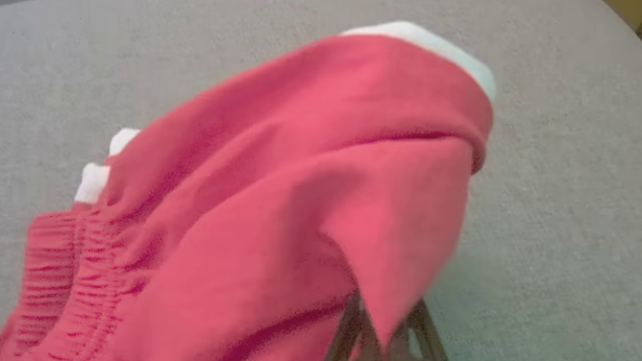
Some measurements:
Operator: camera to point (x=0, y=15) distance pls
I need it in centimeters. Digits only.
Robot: 32.9
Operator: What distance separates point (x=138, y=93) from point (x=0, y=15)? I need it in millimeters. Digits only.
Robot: 133
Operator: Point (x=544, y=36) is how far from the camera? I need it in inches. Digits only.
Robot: 11.6
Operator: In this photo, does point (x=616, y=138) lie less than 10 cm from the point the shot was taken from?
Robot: no
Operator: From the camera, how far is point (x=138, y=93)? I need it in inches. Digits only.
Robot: 10.4
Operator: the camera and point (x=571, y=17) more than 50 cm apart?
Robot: no
